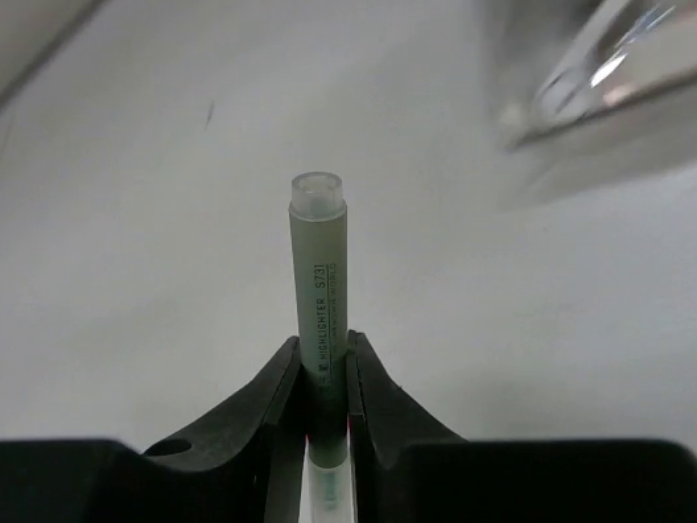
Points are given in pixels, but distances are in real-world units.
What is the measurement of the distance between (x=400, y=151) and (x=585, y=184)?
9.9cm

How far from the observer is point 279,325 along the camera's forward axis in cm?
34.8

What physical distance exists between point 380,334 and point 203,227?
0.538 feet

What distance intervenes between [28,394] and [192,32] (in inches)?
16.65

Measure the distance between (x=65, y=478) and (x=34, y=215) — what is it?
585 mm

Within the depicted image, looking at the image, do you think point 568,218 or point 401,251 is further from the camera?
point 401,251

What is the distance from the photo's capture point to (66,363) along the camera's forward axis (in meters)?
0.506

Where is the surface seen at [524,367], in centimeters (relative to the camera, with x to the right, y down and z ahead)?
(8.8, 5.3, 25.8)

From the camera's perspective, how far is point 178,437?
0.078 metres

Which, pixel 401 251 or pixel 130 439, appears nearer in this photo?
pixel 401 251

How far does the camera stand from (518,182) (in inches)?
10.15

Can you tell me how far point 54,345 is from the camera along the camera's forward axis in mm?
518

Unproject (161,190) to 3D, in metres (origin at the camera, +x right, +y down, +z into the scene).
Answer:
(-0.147, -0.055, 0.412)

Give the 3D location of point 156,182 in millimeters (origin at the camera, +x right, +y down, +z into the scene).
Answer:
(-153, -62, 415)

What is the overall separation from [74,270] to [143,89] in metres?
0.187

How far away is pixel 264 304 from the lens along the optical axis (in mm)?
354

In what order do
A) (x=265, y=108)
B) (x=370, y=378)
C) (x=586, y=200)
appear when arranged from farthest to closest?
(x=265, y=108), (x=586, y=200), (x=370, y=378)

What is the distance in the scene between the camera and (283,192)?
0.342 m

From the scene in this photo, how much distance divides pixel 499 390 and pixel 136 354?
0.311m

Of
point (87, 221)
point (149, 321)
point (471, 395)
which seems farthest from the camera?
point (87, 221)

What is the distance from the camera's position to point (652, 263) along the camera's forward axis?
22.6 cm

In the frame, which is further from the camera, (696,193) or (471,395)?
(471,395)

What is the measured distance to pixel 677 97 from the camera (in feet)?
0.720
